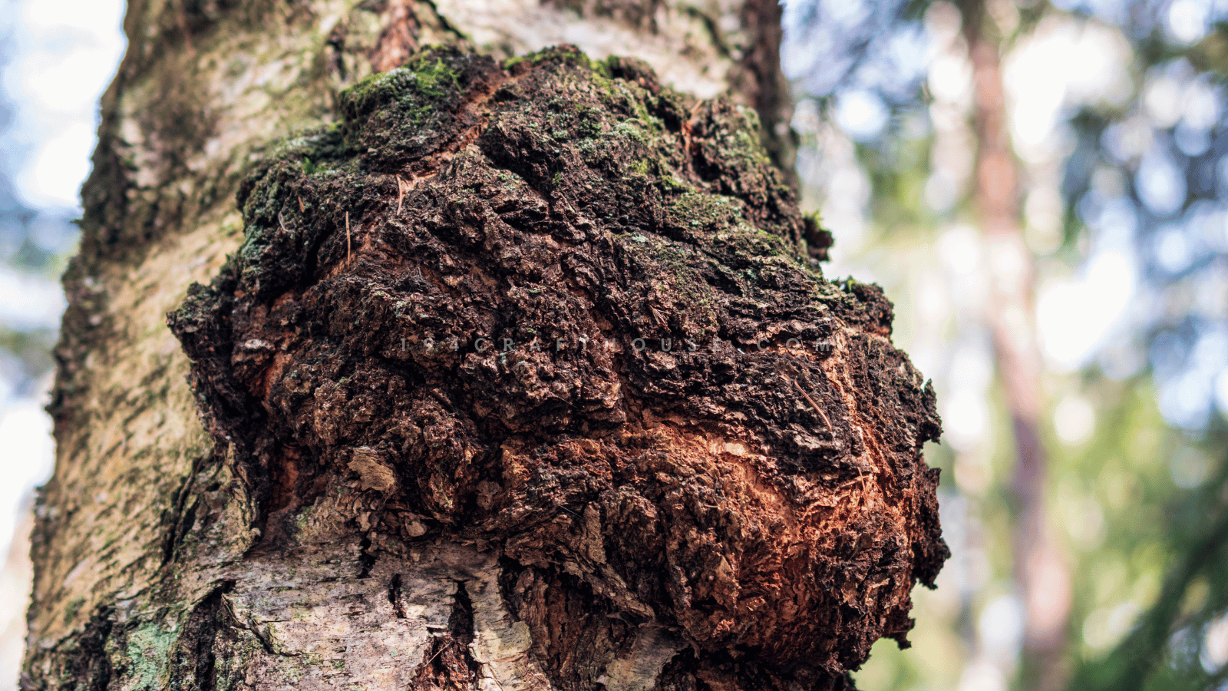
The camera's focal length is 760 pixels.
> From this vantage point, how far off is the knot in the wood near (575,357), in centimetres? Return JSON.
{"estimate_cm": 28.1}
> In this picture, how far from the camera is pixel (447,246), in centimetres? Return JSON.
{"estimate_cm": 29.0}
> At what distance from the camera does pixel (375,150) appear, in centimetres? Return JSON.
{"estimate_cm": 31.9}
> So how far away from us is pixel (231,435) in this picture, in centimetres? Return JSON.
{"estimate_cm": 30.1}
